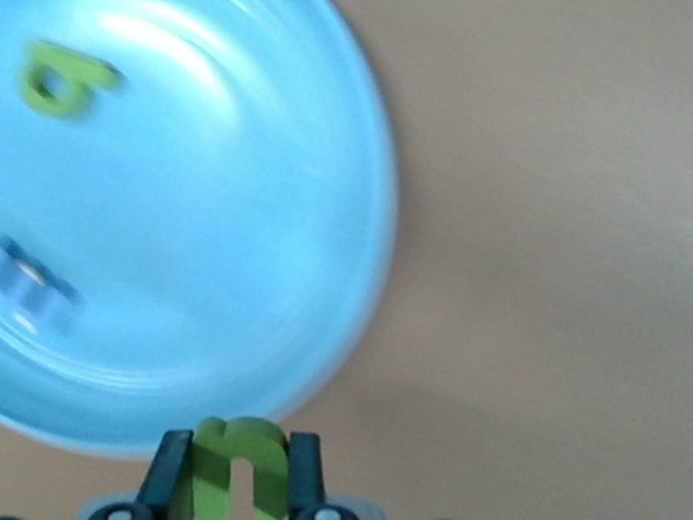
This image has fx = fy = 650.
Query: How far does the camera sit from the blue letter at pixel (32, 281), in cm? Number only.
Result: 23.8
Query: What depth does the camera see the spot at pixel (660, 269) at, in cm? Number only.
Result: 24.3
Query: How far into the scene is the spot at pixel (356, 411), counting from the camera, in cm? Number only.
Result: 26.1
